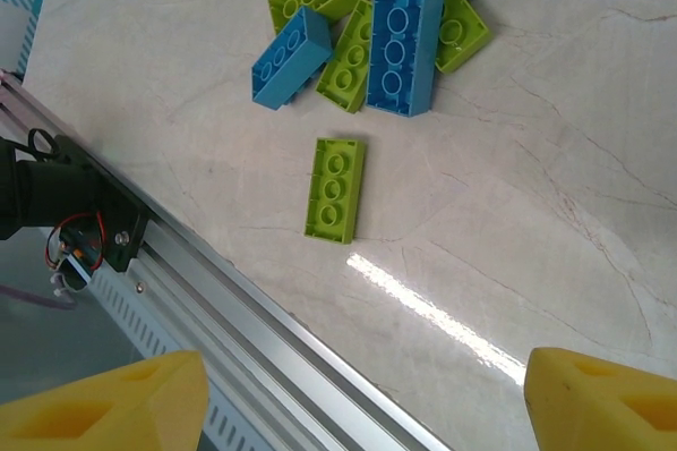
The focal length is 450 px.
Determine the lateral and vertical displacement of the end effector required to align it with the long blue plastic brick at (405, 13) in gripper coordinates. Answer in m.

0.022 to the right, then 0.060 up

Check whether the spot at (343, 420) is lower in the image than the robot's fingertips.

Yes

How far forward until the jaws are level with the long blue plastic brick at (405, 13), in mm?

176

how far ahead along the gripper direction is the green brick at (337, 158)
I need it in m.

0.198

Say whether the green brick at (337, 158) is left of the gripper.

Yes

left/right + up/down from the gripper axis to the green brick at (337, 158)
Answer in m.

0.015 to the left, then 0.026 down

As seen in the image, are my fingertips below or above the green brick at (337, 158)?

Below

